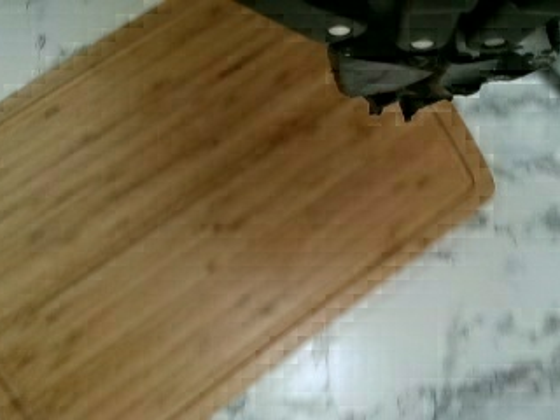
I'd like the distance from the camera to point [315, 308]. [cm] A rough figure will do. Its depth is about 41 cm.
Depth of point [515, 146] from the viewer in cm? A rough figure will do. Depth: 46 cm.
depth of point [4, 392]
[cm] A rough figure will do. 40 cm.
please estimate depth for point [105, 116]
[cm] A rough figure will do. 44 cm from the camera.
